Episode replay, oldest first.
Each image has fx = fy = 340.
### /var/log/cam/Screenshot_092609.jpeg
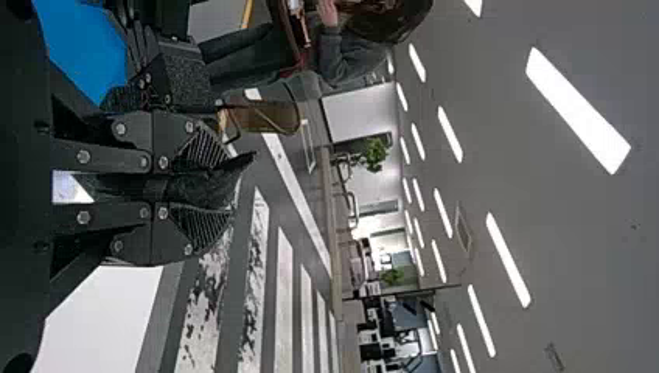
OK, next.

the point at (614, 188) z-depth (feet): 8
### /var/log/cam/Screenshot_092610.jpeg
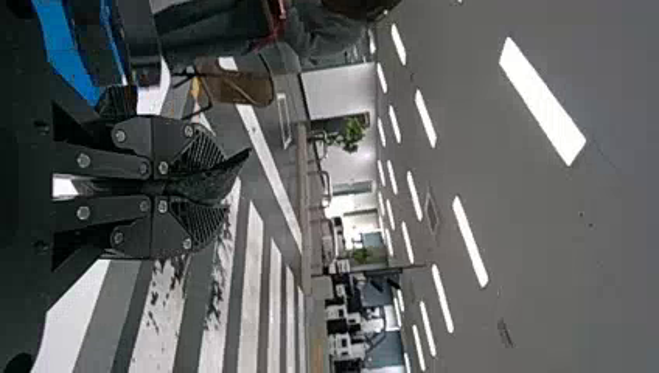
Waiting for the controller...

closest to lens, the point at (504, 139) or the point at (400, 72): point at (504, 139)
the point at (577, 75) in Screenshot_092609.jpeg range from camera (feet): 8
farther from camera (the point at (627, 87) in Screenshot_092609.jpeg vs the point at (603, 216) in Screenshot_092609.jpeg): point at (603, 216) in Screenshot_092609.jpeg
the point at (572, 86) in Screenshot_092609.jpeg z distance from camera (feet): 8
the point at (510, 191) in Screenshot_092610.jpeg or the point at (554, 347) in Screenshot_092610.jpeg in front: point at (554, 347) in Screenshot_092610.jpeg
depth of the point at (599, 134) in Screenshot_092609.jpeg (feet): 8
